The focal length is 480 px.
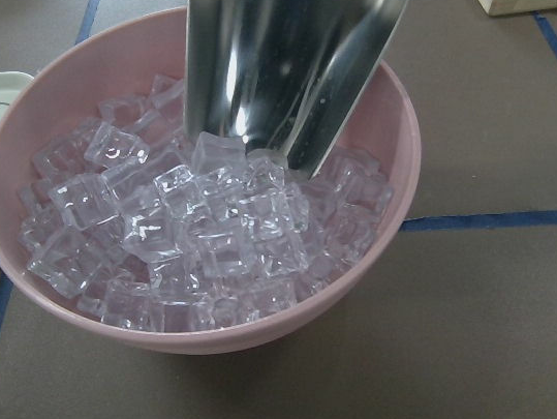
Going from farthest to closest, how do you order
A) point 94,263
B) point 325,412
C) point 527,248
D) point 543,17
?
point 543,17, point 527,248, point 325,412, point 94,263

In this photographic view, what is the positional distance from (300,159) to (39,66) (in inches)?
11.20

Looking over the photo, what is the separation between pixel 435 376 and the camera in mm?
252

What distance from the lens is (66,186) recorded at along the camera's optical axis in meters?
0.24

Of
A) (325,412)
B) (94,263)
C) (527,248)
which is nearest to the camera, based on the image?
(94,263)

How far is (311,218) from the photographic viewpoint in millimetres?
236

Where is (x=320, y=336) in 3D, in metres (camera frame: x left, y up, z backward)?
(-0.023, -0.070, -0.266)

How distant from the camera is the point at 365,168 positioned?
0.824 ft

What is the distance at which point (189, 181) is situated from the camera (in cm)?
24.5

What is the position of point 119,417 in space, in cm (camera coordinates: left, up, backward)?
(8.2, -10.7, -24.5)

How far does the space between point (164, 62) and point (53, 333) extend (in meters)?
0.17

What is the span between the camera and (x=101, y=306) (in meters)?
0.21

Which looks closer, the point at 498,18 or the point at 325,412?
the point at 325,412

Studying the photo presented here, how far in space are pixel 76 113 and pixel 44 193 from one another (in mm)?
57

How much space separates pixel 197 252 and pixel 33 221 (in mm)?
79

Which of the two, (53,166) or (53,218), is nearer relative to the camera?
(53,218)

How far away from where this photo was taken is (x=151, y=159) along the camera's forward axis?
259mm

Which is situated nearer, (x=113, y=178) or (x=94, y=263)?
(x=94, y=263)

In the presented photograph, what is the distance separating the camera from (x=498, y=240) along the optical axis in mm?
296

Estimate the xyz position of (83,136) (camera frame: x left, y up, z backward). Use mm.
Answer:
(110, 41, -268)

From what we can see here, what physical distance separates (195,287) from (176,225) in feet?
0.11

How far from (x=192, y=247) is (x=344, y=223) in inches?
2.90

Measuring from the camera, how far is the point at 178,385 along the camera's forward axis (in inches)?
9.96
